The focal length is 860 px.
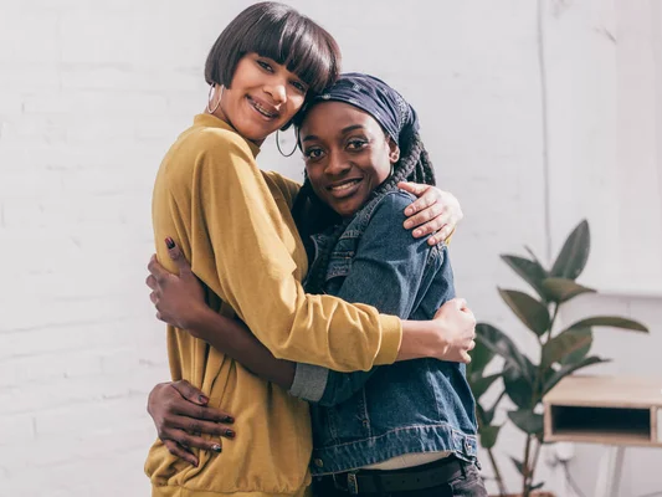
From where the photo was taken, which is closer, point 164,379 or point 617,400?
point 617,400

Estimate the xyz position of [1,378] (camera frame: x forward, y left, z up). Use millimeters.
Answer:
(2233, 852, -336)

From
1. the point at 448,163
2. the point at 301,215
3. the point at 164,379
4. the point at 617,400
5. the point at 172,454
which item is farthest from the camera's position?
the point at 448,163

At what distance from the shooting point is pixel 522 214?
121 inches

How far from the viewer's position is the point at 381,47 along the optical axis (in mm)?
2903

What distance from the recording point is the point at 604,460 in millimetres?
2433

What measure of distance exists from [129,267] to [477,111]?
1344 mm

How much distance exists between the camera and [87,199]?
239 centimetres

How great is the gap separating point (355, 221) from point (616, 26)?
2.04 metres

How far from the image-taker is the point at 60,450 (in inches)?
92.0

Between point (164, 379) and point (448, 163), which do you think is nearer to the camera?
point (164, 379)

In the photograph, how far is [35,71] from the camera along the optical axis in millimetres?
2307

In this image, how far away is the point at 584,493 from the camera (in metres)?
3.06

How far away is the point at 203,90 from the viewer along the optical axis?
102 inches

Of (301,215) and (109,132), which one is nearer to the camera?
(301,215)

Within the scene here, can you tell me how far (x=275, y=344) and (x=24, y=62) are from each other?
1465 mm

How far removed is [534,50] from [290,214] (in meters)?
1.96

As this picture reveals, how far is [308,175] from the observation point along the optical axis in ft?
4.91

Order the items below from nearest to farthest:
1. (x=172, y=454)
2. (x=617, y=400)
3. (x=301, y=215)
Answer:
(x=172, y=454), (x=301, y=215), (x=617, y=400)

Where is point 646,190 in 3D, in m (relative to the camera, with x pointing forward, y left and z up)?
(2.94, -1.08, 0.20)

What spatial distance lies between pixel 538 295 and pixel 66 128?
1.61 meters

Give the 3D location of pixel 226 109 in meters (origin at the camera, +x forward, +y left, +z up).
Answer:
(1.39, 0.17, 0.22)

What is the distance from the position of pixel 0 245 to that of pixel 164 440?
1.15 metres
